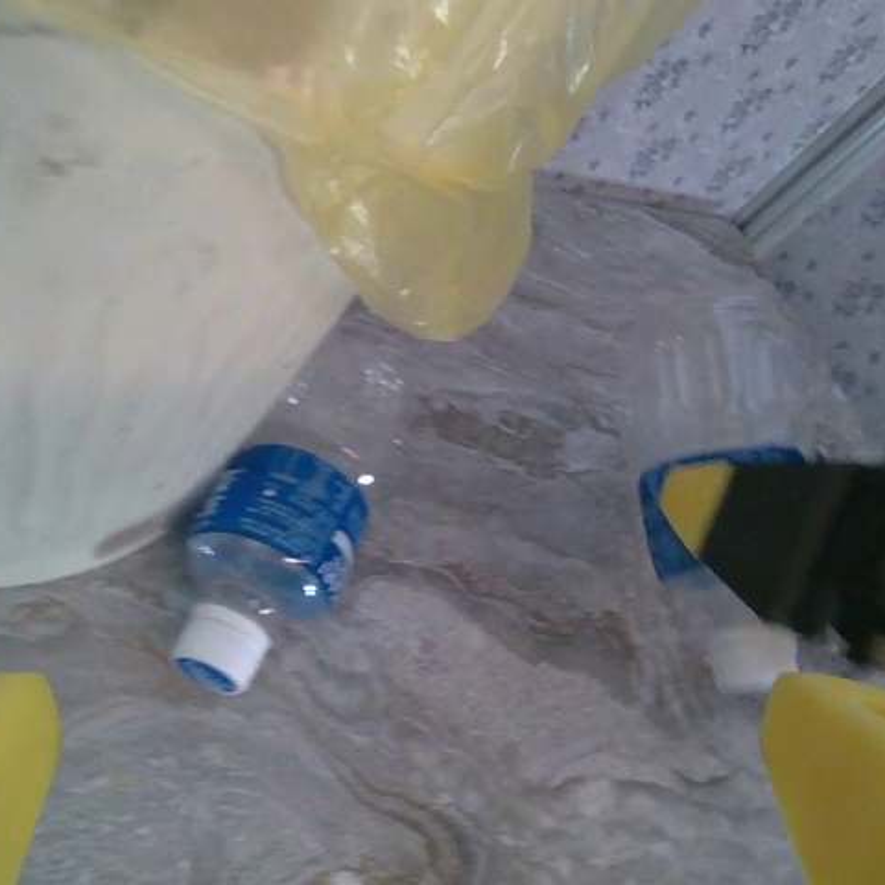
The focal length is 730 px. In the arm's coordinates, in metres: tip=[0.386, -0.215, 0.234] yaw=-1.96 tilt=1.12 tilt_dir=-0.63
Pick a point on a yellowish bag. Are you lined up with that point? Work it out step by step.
Yellowish bag: at (412, 115)
Going straight down, the gripper lands at: (137, 863)
Offset right in the image ≈ -0.015 m (measured in the arm's xy plane; from this camera angle, the point appears right of the landing spot)
Offset up in the image ≈ 0.077 m
Image right, in the arm's axes = (cos(yaw), sin(yaw)) = (cos(-1.96), sin(-1.96)) = (-0.379, -0.925)
Image up, in the arm's axes = (-sin(yaw), cos(yaw)) = (0.925, -0.379)
Move = offset right × image right + offset up × image up = -0.015 × (-0.379, -0.925) + 0.077 × (0.925, -0.379) = (0.077, -0.015) m
Goal = tip + move = (0.386, -0.215) + (0.077, -0.015) = (0.463, -0.230) m
Distance to move = √(0.077² + (-0.015)²) = 0.078 m
Lined up (within 0.02 m)? 0.078 ≥ 0.02, so no
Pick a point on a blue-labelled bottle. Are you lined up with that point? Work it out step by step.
Blue-labelled bottle: at (271, 542)
Going straight down, the gripper lands at: (137, 863)
Offset right in the image ≈ 0.017 m
Offset up in the image ≈ 0.099 m
Image right, in the arm's axes = (cos(yaw), sin(yaw)) = (cos(-1.96), sin(-1.96)) = (-0.379, -0.925)
Image up, in the arm's axes = (-sin(yaw), cos(yaw)) = (0.925, -0.379)
Move = offset right × image right + offset up × image up = 0.017 × (-0.379, -0.925) + 0.099 × (0.925, -0.379) = (0.085, -0.053) m
Goal = tip + move = (0.386, -0.215) + (0.085, -0.053) = (0.471, -0.268) m
Distance to move = √(0.085² + (-0.053)²) = 0.100 m
Lined up (within 0.02 m)? 0.100 ≥ 0.02, so no
